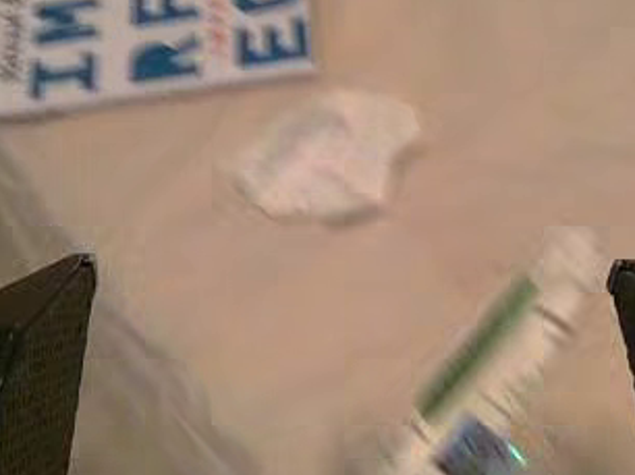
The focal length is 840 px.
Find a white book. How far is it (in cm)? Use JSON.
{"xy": [146, 3], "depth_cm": 45.7}
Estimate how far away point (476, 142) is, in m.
0.37
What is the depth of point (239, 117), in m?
0.42
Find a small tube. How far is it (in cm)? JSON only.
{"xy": [478, 390], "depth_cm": 30.2}
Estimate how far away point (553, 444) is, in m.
0.29
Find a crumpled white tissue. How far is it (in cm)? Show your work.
Position in the image: (330, 154)
Opposite edges: (237, 157), (403, 157)
Span in the image = 403 − 237 = 166 px
Real span ≈ 7.8 cm
Depth = focal length × real span / span in the image = 840 × 7.8 / 166 = 39.5 cm
